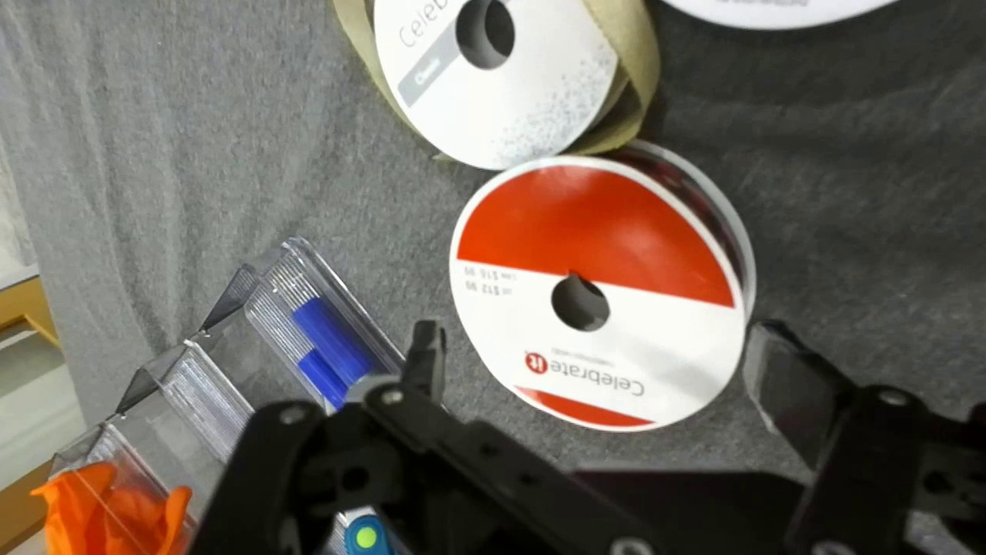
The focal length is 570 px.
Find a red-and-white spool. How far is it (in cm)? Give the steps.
Pixel: (619, 290)
Edges: (457, 224), (738, 364)
Apparent size = √((738 - 457)² + (364 - 224)²) = 314 px
Real size ≈ 9.8 cm
Depth = focal length × real size / apparent size = 570 × 9.8 / 314 = 17.8 cm
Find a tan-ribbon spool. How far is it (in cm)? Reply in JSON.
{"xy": [524, 93], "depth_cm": 16.7}
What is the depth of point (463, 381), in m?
0.272
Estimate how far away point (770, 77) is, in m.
0.155
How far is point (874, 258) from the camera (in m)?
0.162
